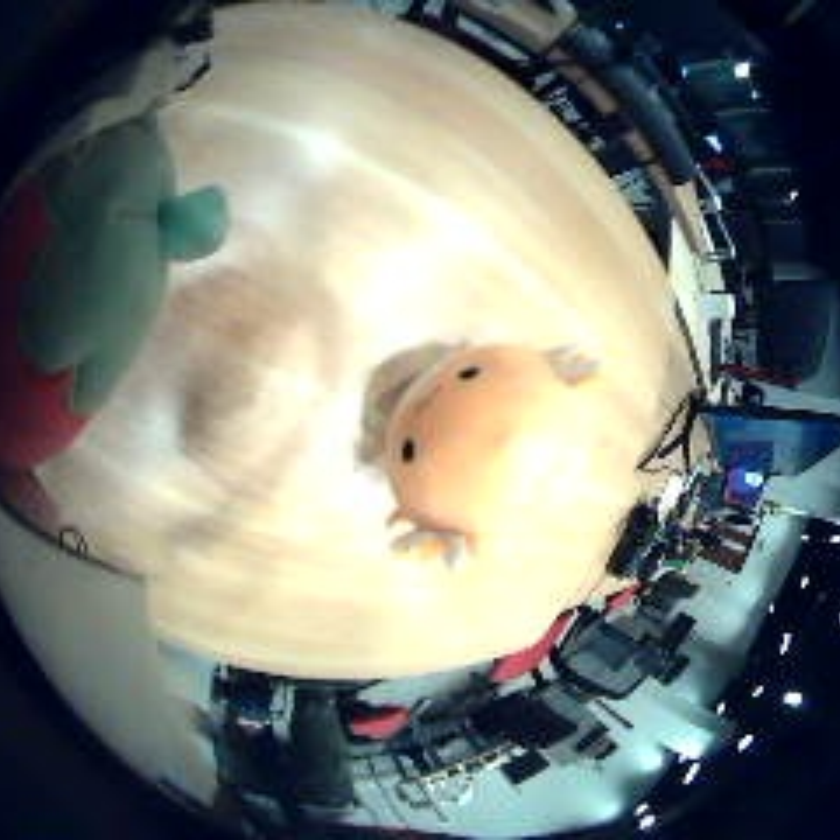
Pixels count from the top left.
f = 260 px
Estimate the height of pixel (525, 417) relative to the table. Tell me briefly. It's 10.9cm up.
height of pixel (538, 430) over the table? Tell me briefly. It's 11.3cm up.
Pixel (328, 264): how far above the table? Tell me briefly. Its height is 0.0cm.
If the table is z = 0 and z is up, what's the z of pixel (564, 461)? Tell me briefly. Its height is 11.8cm.
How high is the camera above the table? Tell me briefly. It's 18.0cm up.
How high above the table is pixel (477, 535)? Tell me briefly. Its height is 10.8cm.
